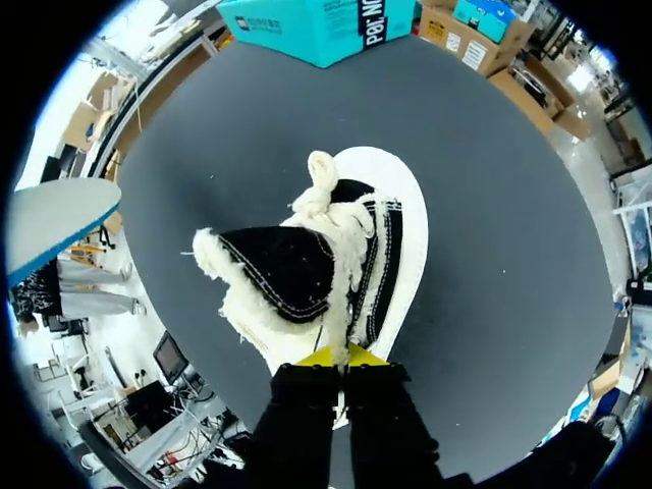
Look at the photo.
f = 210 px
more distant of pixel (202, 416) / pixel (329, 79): Pixel (202, 416)
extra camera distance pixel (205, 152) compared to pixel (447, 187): 3.7 centimetres
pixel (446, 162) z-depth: 21.1 centimetres
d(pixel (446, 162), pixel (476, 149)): 5.7 centimetres
